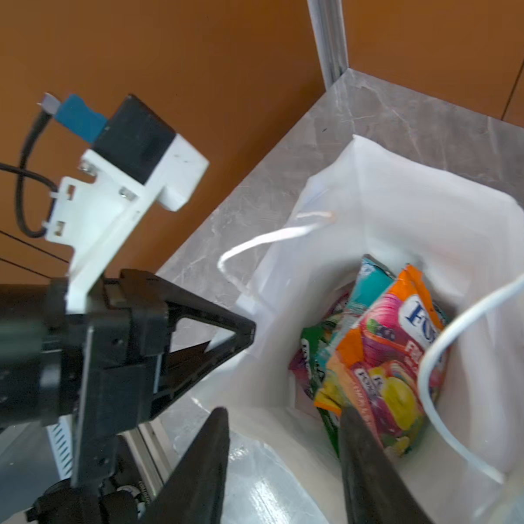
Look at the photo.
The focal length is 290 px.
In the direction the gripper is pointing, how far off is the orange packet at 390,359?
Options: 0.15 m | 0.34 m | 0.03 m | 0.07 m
0.15 m
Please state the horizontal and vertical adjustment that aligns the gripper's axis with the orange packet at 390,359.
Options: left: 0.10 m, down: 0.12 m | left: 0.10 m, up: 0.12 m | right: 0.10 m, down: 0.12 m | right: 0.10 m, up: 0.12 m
right: 0.10 m, down: 0.12 m
